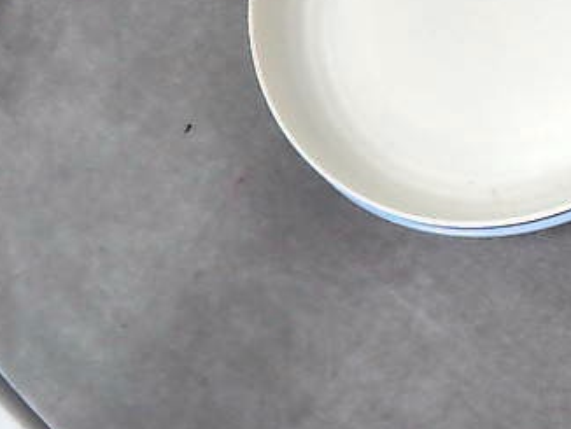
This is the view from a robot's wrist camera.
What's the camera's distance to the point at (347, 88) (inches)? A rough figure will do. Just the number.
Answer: 14
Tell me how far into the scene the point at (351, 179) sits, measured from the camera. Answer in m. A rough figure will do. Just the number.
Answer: 0.32
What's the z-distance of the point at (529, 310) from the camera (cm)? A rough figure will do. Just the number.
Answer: 29
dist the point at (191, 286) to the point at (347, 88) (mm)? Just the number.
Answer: 115
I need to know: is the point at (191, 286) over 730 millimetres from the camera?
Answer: no
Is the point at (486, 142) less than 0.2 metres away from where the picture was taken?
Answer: no
